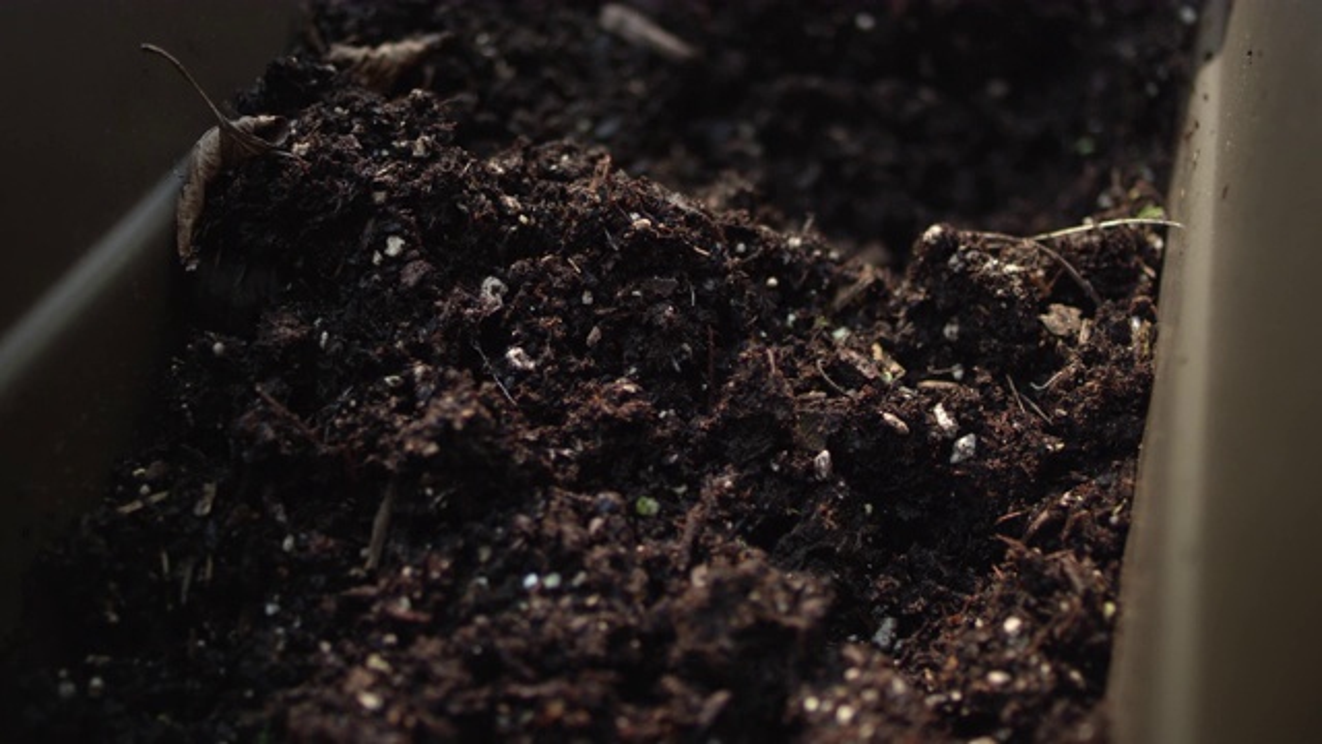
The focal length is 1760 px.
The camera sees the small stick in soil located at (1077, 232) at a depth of 303 millimetres.
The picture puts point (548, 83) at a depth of 338 millimetres.
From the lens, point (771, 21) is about 350 millimetres away.
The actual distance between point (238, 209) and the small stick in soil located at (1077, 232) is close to 141 millimetres.
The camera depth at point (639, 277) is 281 millimetres.
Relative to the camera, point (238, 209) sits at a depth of 276 millimetres.
